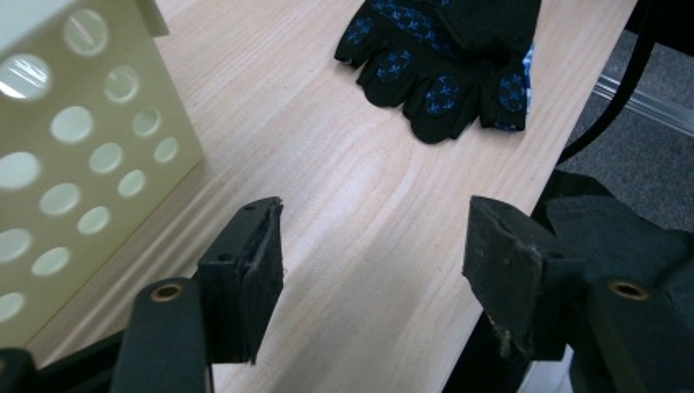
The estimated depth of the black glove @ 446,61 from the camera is 6.3 inches.
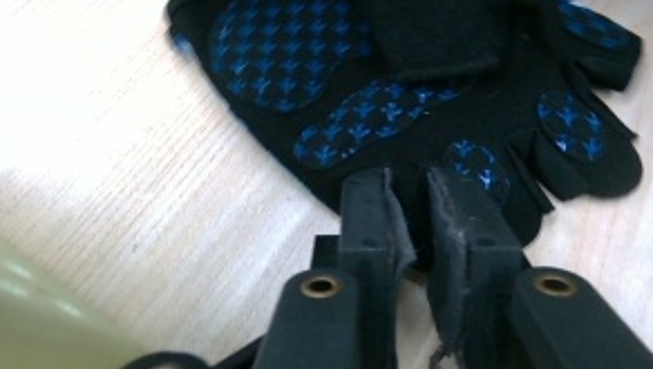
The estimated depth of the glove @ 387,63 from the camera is 4.2 inches.
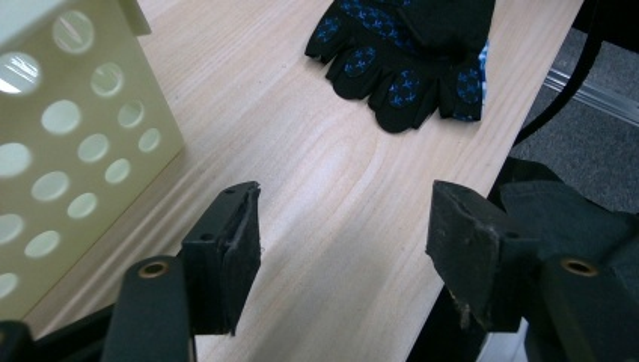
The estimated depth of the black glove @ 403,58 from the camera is 6.3 inches.
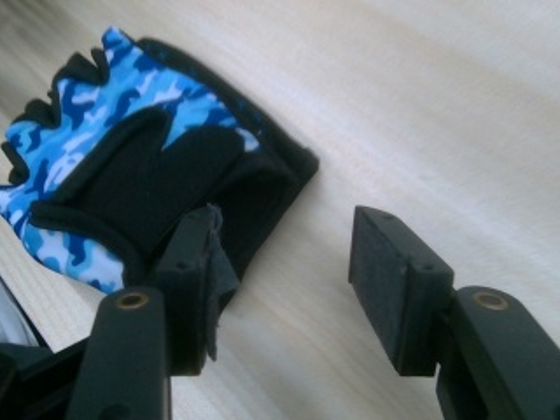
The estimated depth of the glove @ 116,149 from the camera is 5.3 inches.
